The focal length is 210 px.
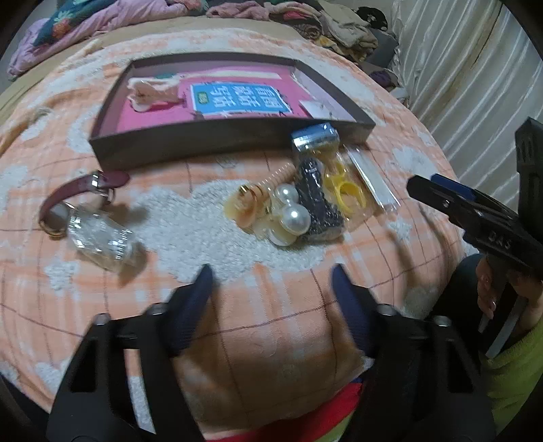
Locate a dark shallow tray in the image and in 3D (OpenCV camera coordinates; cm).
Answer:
(190, 136), at (-6.4, -6.3, 14.8)

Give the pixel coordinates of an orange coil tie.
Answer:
(271,180)

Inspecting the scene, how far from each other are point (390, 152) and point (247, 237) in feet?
0.839

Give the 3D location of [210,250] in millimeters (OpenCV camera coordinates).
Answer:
(-42, 23, 140)

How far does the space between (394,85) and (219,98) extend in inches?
62.24

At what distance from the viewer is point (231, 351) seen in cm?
11.0

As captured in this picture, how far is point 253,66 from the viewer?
0.990 ft

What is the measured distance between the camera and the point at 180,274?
0.125 metres

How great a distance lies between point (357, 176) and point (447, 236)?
0.615 ft

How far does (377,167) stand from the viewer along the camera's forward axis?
0.240m

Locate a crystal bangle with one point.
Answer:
[101,238]

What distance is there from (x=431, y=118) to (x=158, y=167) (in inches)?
66.14

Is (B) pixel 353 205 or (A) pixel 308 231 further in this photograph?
(B) pixel 353 205

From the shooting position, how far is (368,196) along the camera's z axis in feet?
0.676

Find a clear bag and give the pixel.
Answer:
(350, 190)

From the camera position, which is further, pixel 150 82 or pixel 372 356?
pixel 150 82

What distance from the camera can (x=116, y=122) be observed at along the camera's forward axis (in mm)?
164

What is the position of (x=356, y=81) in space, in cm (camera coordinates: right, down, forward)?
(23.3, -36.5, 44.7)

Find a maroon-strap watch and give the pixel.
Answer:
(77, 190)

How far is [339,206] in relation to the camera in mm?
189

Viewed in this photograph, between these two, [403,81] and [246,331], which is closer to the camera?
[246,331]

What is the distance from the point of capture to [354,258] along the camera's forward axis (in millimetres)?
167
